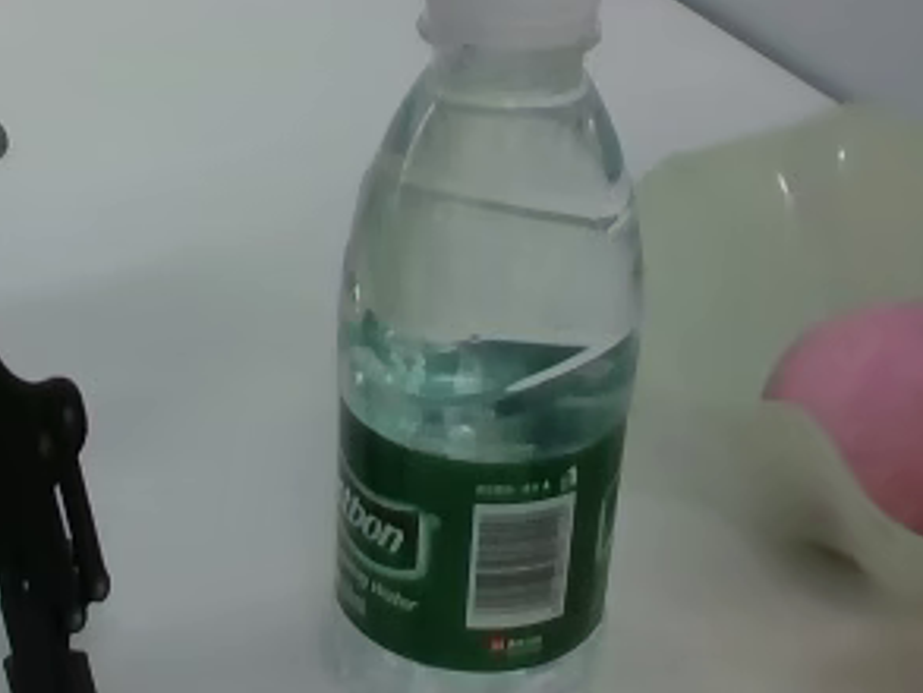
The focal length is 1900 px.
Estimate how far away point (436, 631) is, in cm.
39.2
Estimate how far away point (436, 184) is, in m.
0.35
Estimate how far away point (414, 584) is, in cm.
38.8
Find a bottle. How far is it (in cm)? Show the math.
Pixel: (489, 310)
Endpoints: (341, 326), (633, 334)
Apparent size = sqrt((633 - 341)^2 + (334 - 326)^2) = 292 px
True size: about 5.6 cm
Depth = focal length * true size / apparent size = 1900 * 5.6 / 292 = 36.4 cm
